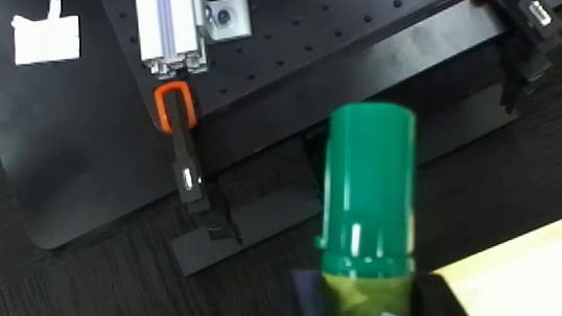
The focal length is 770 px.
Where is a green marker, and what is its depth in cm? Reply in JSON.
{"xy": [366, 241], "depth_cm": 15.7}
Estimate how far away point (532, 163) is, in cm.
127.9
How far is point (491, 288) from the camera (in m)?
0.41
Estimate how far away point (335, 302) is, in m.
0.16
